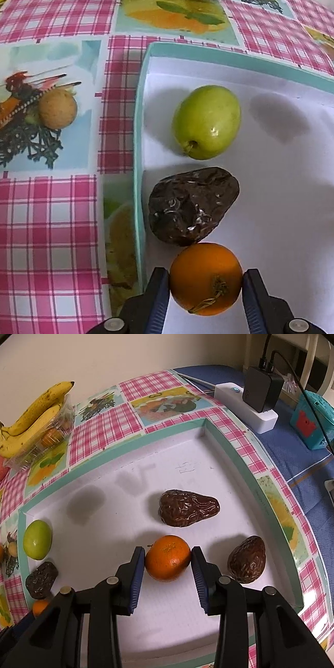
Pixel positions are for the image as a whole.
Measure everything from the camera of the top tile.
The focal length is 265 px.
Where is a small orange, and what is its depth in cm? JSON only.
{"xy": [206, 277], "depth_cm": 11.0}
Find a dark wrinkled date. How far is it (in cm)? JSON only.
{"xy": [192, 206], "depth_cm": 12.3}
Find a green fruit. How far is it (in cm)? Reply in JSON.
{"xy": [207, 122], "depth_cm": 13.6}
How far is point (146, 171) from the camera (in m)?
0.153
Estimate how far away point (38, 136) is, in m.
0.142
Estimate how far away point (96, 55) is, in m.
0.168
